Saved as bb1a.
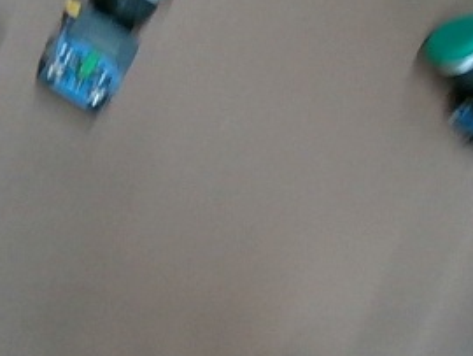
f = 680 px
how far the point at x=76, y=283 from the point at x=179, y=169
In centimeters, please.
8.3
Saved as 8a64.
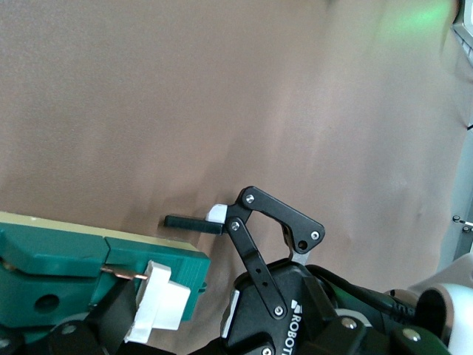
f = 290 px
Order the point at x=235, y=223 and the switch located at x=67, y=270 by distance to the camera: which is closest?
switch located at x=67, y=270
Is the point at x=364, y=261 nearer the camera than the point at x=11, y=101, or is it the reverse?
point at x=11, y=101
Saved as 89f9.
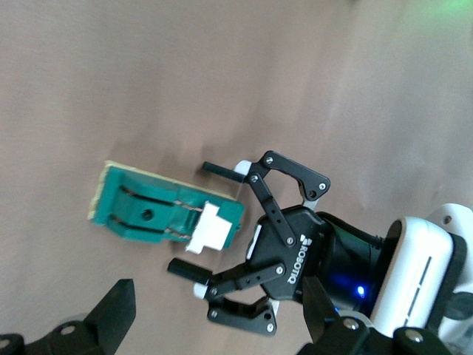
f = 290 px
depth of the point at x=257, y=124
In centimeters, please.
28.2
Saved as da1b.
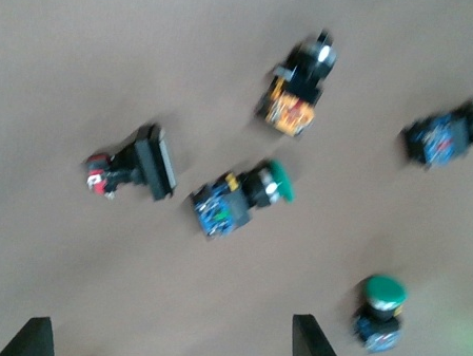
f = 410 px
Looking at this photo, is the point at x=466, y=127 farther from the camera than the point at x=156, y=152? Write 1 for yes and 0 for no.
1
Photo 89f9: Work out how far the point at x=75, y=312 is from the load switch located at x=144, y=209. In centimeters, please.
12.0
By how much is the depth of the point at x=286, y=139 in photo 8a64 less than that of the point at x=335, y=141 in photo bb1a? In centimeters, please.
13.9
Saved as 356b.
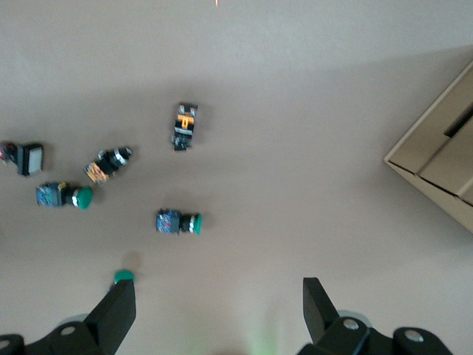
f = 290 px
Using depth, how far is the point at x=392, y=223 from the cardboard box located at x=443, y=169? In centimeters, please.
20.4
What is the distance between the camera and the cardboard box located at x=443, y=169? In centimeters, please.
40.2
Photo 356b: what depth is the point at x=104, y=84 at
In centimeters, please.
44.5
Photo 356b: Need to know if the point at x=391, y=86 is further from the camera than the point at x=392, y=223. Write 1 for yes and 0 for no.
0
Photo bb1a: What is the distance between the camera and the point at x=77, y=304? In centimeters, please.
36.5
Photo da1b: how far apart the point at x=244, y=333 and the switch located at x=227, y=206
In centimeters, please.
16.6
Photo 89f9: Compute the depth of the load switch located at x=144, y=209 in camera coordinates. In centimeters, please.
19.7
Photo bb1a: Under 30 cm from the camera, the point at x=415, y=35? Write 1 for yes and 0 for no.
0
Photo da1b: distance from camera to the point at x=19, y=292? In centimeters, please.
32.7
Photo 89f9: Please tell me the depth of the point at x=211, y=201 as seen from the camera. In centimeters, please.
23.8
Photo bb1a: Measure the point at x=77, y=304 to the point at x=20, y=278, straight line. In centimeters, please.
3.5
